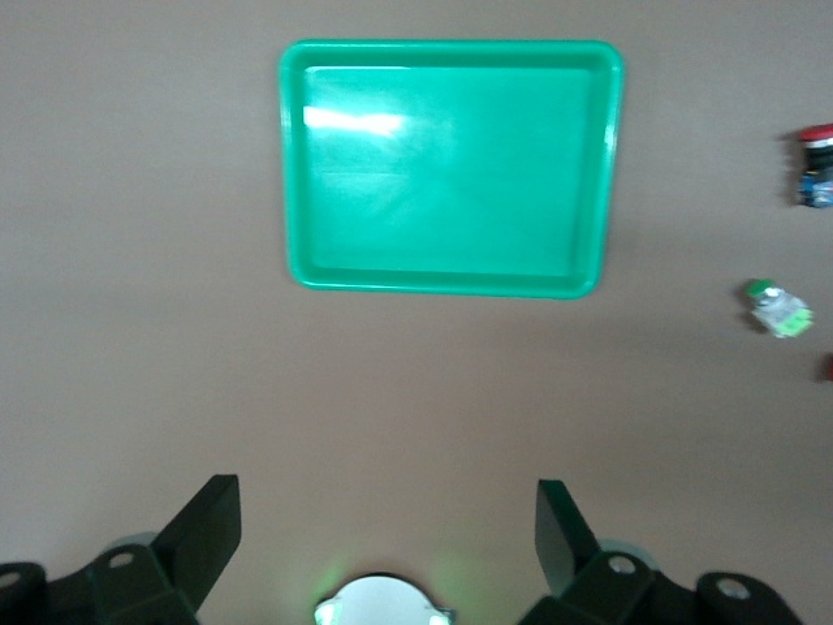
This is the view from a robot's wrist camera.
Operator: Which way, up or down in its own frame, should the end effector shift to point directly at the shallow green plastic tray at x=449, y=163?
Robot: up
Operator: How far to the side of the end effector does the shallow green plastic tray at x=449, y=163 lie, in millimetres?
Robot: 40 millimetres right
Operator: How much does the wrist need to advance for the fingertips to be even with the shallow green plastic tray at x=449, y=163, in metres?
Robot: 0.390 metres
